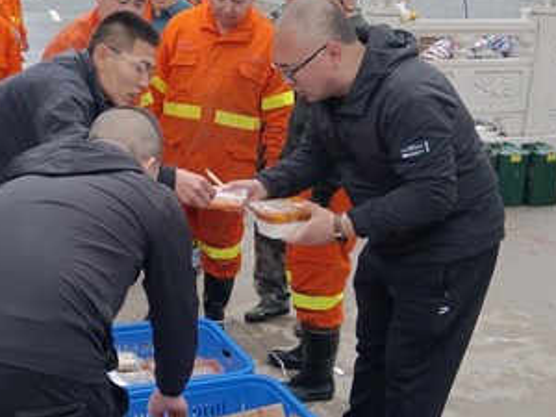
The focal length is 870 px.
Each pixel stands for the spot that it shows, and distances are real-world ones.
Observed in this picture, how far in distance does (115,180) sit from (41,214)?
0.20 m

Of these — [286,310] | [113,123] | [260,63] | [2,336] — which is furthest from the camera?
[286,310]

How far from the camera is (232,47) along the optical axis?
409cm

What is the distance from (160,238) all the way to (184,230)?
0.25ft

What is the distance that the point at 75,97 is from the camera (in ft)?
8.59

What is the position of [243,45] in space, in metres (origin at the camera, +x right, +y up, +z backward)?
(-0.16, 0.76, -4.08)

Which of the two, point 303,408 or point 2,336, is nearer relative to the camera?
point 2,336

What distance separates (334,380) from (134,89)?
191cm

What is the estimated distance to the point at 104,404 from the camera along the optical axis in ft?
5.95

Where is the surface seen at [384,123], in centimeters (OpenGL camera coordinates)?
(32, 26, -268)

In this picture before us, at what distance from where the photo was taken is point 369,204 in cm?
273

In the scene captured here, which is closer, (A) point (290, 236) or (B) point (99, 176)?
(B) point (99, 176)

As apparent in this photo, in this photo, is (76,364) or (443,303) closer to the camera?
(76,364)

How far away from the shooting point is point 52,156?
6.32 feet

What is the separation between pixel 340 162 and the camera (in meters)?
3.02

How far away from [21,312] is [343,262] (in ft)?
7.41

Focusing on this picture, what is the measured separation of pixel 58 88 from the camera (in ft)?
8.73

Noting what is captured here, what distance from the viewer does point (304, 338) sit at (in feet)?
12.8

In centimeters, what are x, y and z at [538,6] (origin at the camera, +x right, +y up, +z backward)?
(235, 184, -833)

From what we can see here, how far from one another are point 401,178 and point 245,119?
1530 mm

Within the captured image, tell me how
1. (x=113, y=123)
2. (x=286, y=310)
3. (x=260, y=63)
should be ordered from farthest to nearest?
(x=286, y=310), (x=260, y=63), (x=113, y=123)

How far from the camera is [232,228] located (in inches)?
169

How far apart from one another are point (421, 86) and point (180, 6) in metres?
3.16
